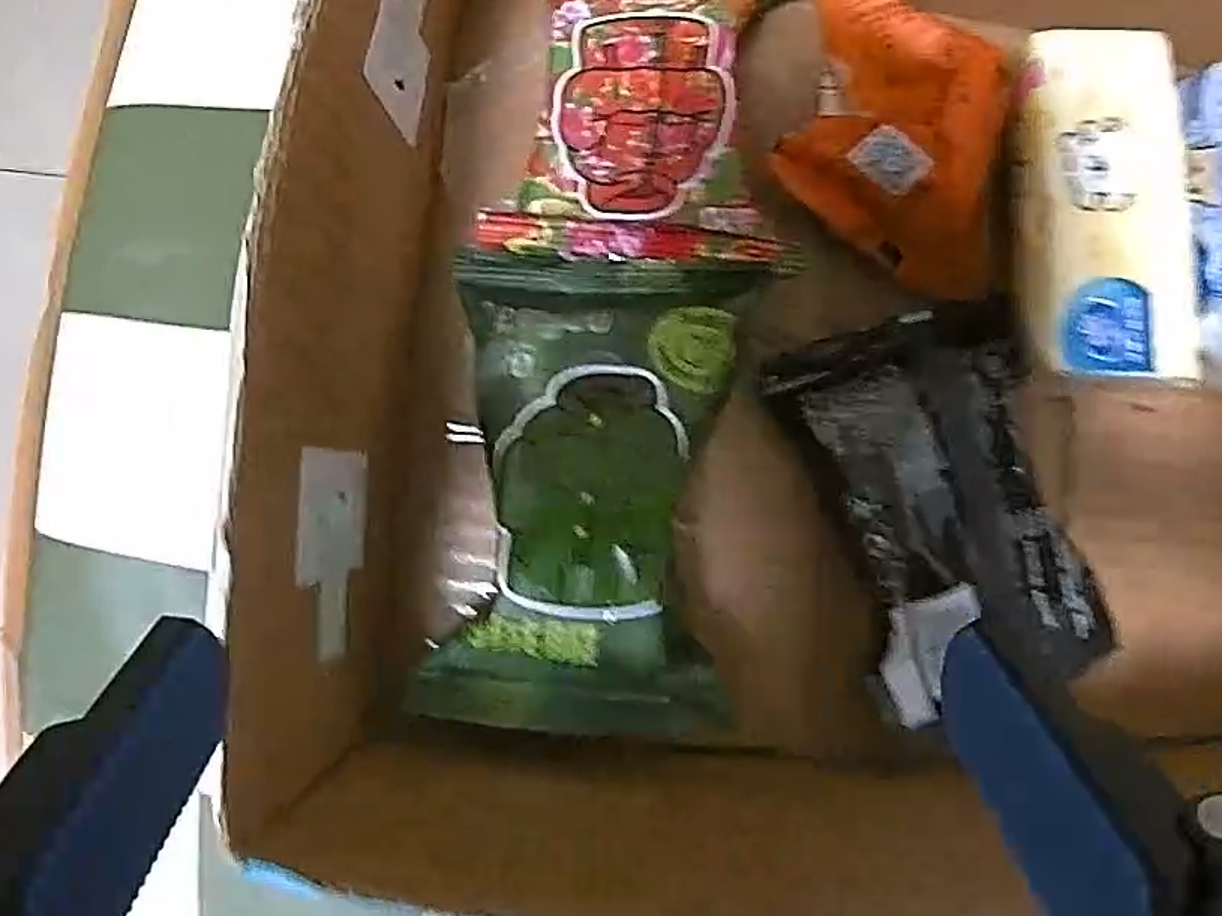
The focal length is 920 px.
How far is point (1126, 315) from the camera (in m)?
0.200
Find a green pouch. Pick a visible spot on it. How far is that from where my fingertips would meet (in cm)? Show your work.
Where the fingertips would meet: at (578, 601), depth ≈ 13.1 cm
Green pouch: at (602, 365), depth ≈ 22.3 cm
Ahead = object depth - fingertip depth = 22.3 - 13.1 = 9.2 cm
Right of the fingertips ≈ 0.5 cm
Down from the fingertips ≈ -3.4 cm
Total distance = sqrt(ahead^2 + right^2 + down^2) = sqrt(9.2^2 + 0.5^2 + (-3.4)^2) = 9.8 cm
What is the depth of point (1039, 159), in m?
0.215
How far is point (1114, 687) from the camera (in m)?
0.244
